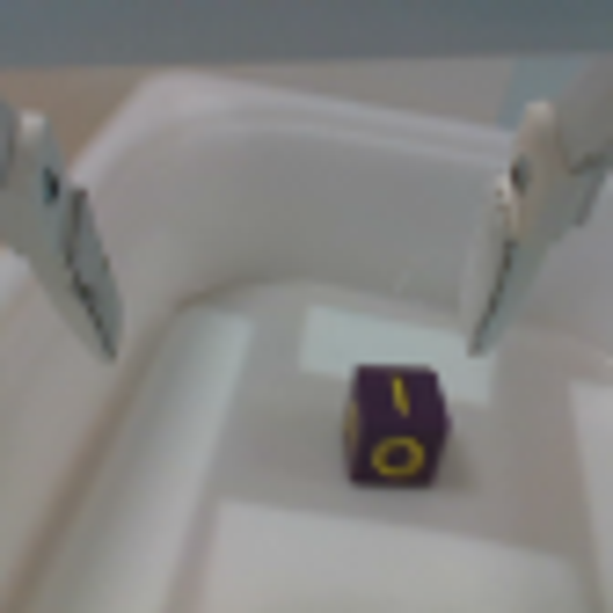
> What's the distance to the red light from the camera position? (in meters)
No red light visible.
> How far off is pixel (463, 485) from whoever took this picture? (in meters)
0.315
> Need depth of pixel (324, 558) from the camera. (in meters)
0.280
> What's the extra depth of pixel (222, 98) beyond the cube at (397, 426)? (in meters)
0.069
